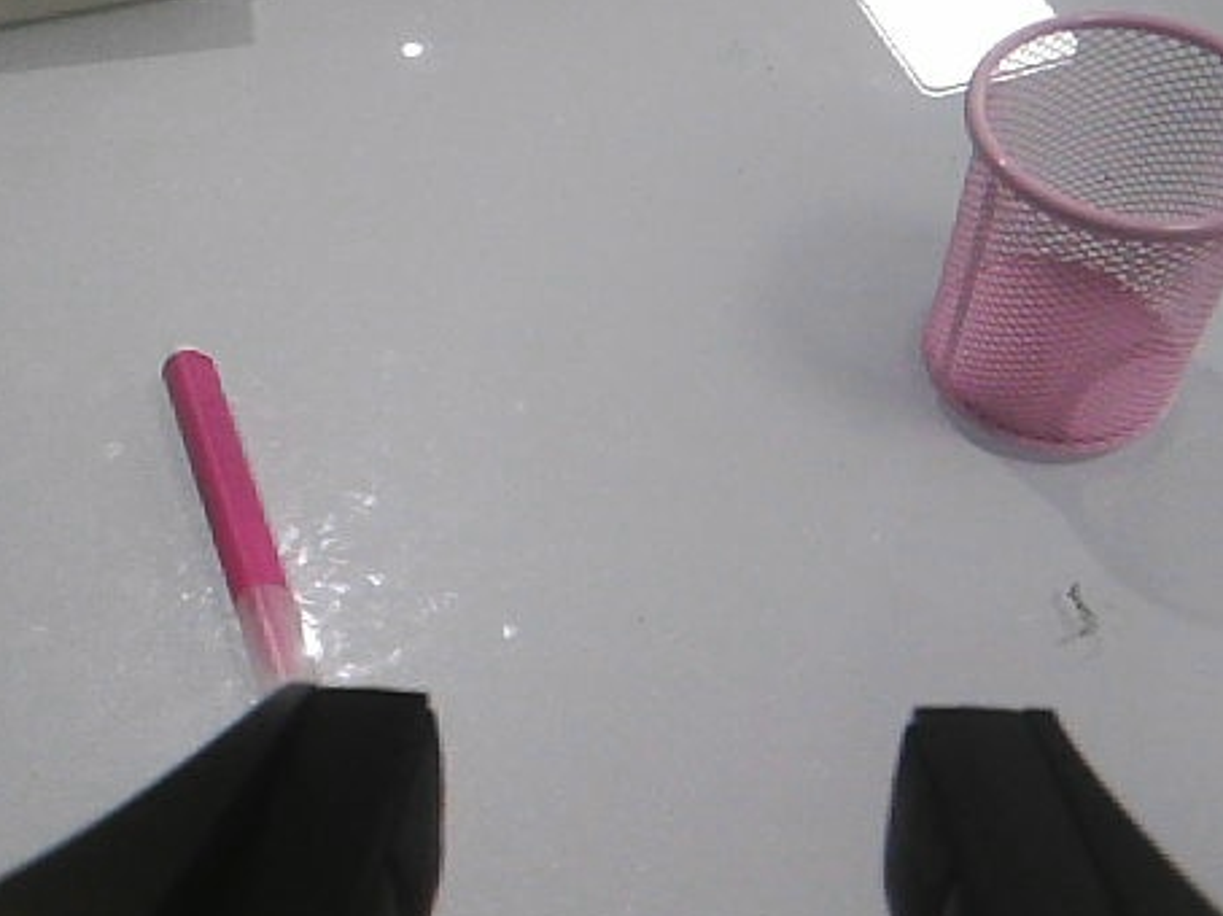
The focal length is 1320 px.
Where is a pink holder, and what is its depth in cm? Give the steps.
Location: (1138, 141)
Opposite edges: (1077, 453), (1156, 19)
Size in pixels = √((1156 − 1077)² + (453 − 19)²) = 441 px
Physical size ≈ 12.5 cm
Depth = focal length × physical size ÷ size in pixels = 1320 × 12.5 ÷ 441 = 37.4 cm
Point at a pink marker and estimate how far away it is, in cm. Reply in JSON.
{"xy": [251, 564], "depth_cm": 36.5}
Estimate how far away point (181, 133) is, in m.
0.489
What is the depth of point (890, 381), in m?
0.422
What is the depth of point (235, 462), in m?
0.388
